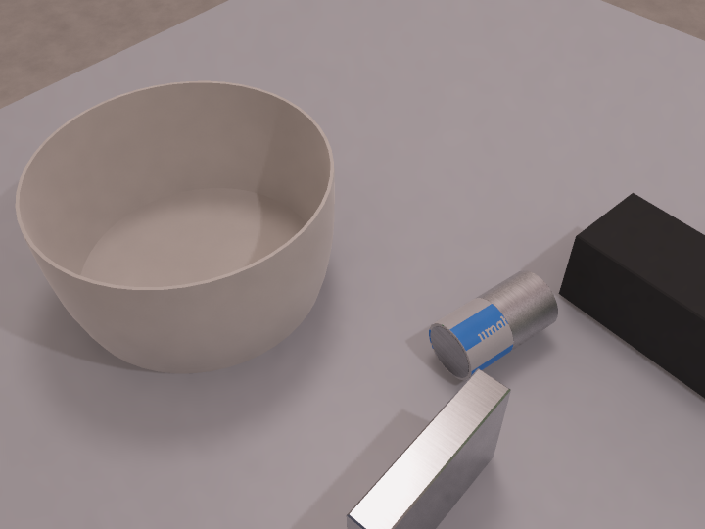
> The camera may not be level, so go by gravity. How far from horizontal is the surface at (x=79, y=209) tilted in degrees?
82
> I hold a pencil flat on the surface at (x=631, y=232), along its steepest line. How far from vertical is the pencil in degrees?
90
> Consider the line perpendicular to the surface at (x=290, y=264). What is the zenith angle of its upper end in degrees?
89
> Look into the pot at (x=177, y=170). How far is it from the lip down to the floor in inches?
3
